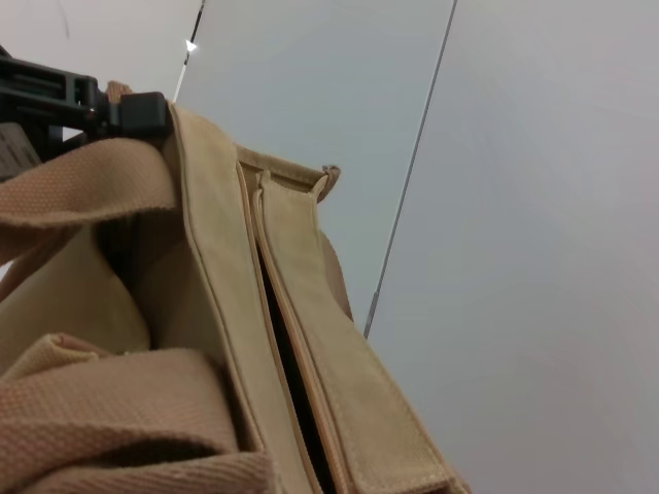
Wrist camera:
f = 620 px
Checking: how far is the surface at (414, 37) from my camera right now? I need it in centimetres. 65.7 centimetres
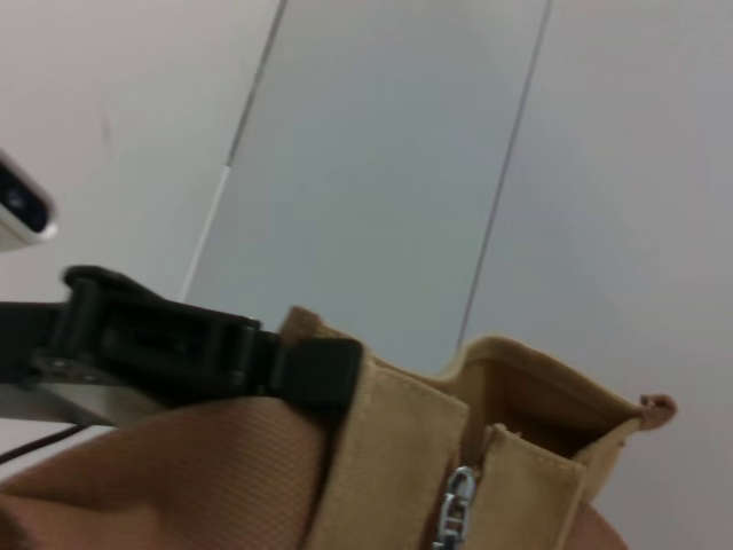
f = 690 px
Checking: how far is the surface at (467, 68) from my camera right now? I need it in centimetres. 74.1 centimetres
